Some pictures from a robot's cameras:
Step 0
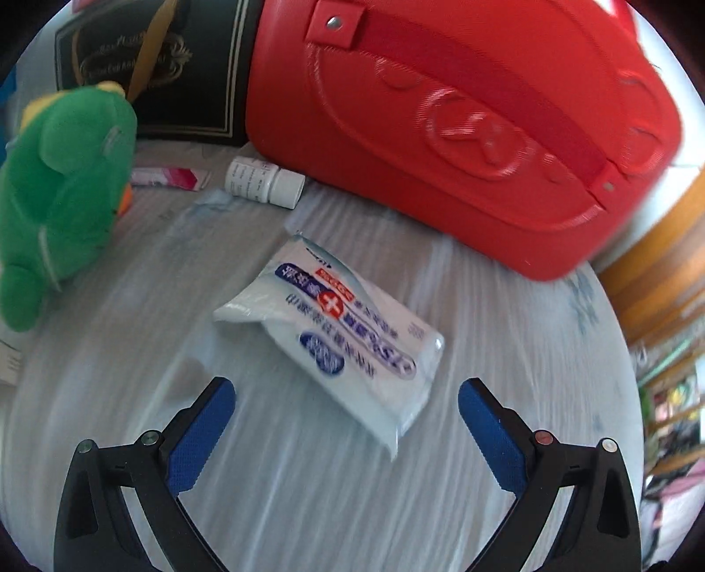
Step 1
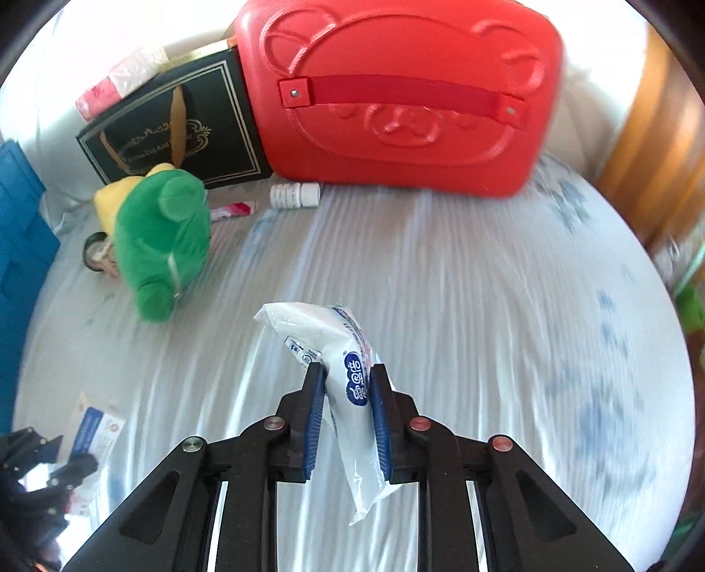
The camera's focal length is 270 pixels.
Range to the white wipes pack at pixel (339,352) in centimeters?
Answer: 11.3 cm.
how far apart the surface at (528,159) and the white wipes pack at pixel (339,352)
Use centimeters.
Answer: 25.2 cm.
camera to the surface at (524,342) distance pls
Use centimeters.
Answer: 18.7 cm.
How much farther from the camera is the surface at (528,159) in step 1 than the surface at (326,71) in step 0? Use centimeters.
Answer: 8.8 cm.
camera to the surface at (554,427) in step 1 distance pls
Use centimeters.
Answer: 15.0 cm.
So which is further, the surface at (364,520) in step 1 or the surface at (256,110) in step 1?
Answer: The surface at (256,110) in step 1.
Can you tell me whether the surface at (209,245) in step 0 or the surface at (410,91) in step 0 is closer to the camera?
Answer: The surface at (410,91) in step 0.
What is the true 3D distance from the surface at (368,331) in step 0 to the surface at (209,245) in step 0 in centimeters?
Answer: 10.3 cm.
